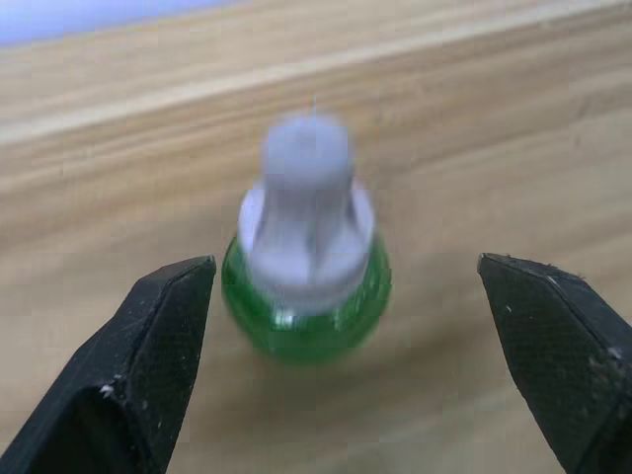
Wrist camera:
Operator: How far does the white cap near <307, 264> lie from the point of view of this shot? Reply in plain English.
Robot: In this image, the depth of the white cap near <307, 264> is roughly 3.1 inches.
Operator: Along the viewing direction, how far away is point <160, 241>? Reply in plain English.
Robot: The camera's distance to point <160, 241> comes out to 5.6 inches.
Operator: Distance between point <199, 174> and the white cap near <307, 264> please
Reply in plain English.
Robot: Taking depth into account, point <199, 174> and the white cap near <307, 264> are 3.7 inches apart.
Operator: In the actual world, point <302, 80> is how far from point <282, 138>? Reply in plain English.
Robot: As the crow flies, point <302, 80> to point <282, 138> is 5.0 inches.
